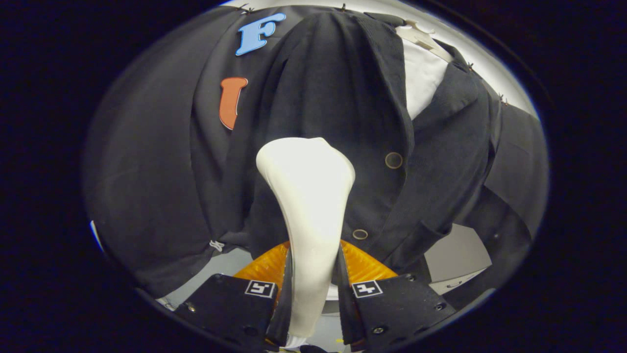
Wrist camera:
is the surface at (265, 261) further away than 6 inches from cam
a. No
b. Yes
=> a
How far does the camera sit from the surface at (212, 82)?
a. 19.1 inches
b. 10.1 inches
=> a
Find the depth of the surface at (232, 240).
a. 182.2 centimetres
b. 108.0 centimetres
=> b
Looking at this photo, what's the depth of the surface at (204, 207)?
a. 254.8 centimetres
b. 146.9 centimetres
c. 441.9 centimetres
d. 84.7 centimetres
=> d
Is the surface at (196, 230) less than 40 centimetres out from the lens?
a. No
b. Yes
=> a
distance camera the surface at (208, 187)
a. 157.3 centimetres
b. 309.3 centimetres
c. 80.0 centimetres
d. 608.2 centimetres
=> c
